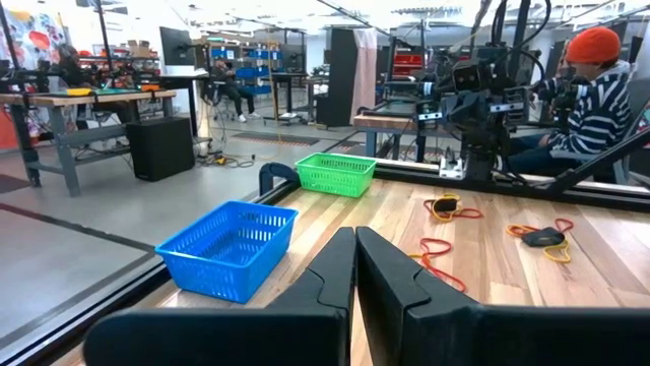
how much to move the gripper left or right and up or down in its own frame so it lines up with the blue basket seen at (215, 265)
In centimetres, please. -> left by 12.4 cm, down by 13.4 cm
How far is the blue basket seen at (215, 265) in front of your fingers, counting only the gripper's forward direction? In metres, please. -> 0.188 m
